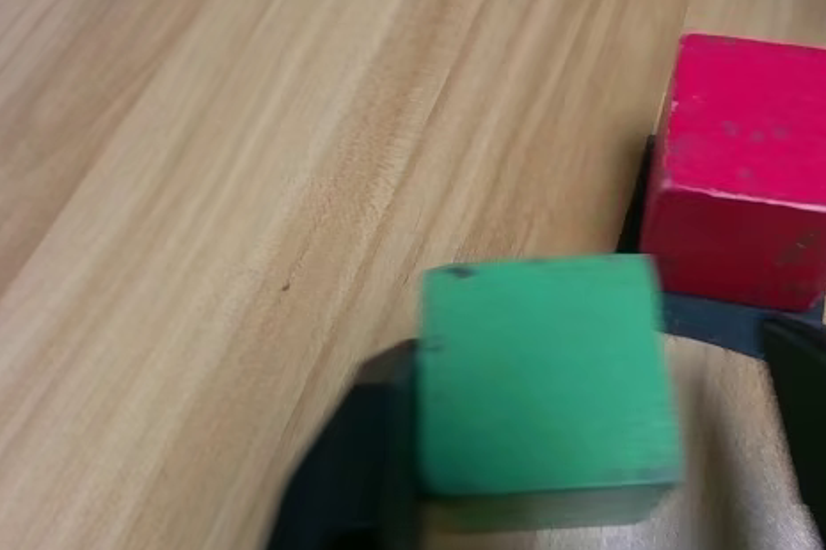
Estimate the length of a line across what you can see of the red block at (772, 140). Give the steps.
Actual span: about 5.5 cm
Opposite edges: (747, 301), (787, 45)
Apparent span = sqrt((787 - 747)^2 + (301 - 45)^2) = 259 px
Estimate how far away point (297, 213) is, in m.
0.181
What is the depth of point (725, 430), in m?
0.153
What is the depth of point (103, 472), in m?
0.152
